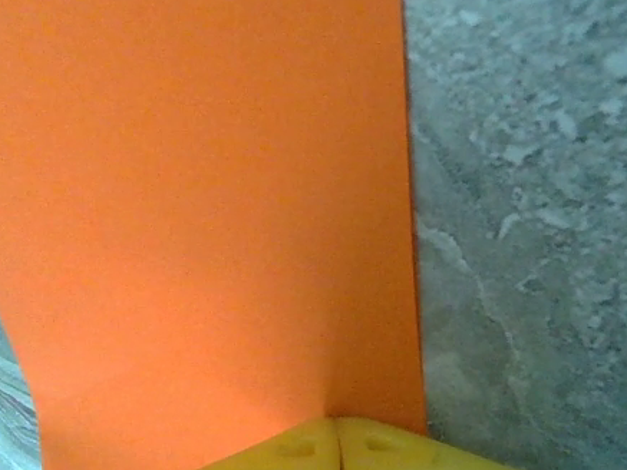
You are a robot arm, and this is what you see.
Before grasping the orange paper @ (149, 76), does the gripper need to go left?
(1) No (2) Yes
2
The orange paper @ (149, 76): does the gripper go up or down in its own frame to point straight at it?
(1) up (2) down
1
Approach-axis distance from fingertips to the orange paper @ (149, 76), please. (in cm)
0.9 centimetres.
